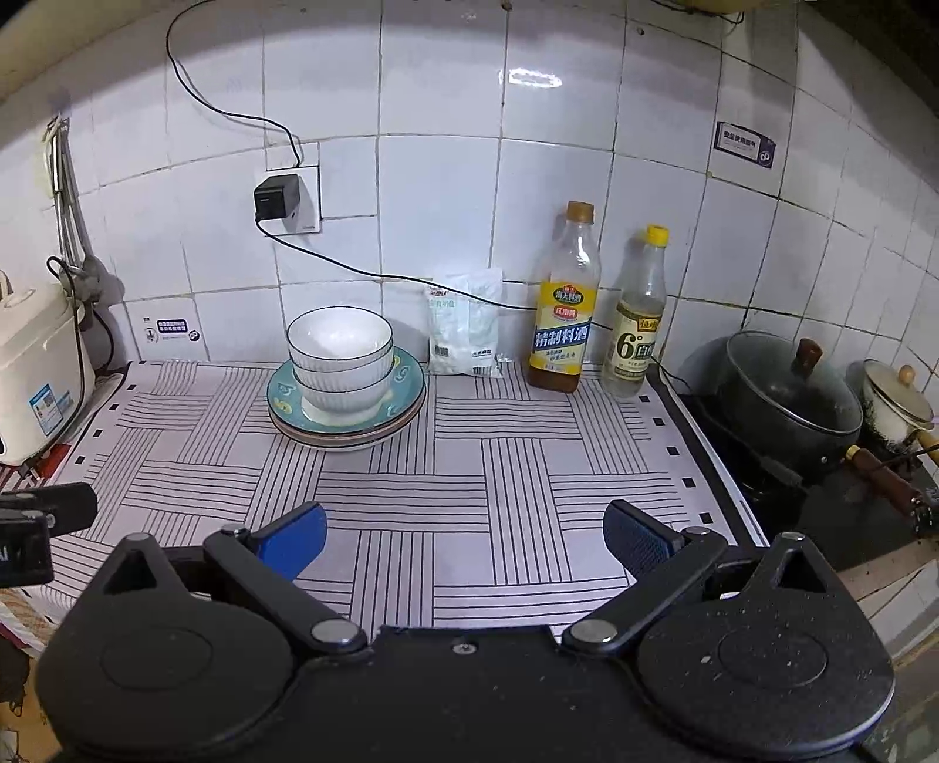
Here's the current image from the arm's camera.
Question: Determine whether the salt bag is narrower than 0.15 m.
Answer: yes

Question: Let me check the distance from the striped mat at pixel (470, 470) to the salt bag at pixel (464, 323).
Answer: 0.191 m

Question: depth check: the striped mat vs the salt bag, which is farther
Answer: the salt bag

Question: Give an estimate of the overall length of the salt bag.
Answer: 0.135 m

